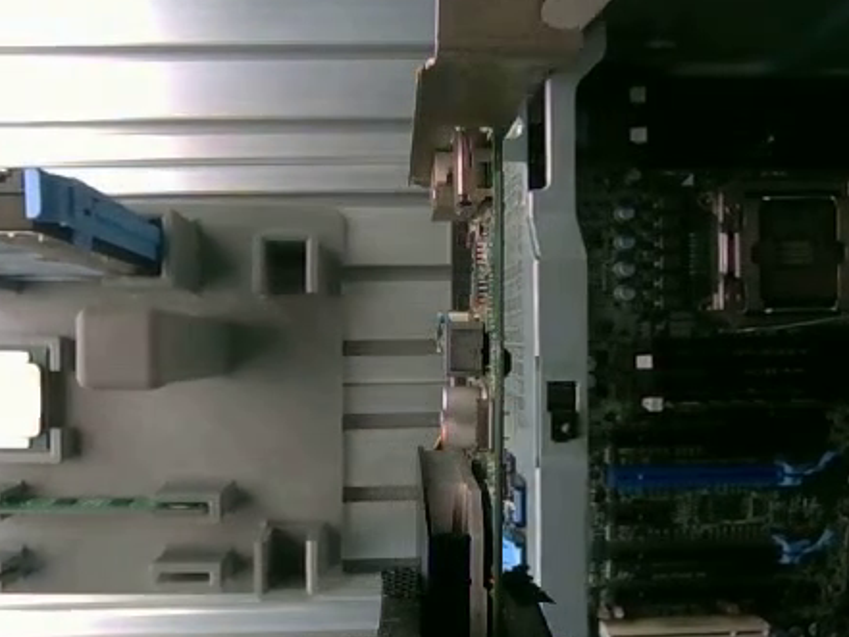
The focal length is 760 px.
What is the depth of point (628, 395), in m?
0.40
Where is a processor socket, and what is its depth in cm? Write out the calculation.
Location: (796, 241)
Opposite edges: (792, 184), (797, 319)
Apparent size = sqrt((797 - 792)^2 + (319 - 184)^2) = 135 px
True size: about 7.1 cm
Distance from the camera = focal length * true size / apparent size = 760 * 7.1 / 135 = 40.0 cm
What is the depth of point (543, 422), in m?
0.25
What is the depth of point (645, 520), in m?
0.40
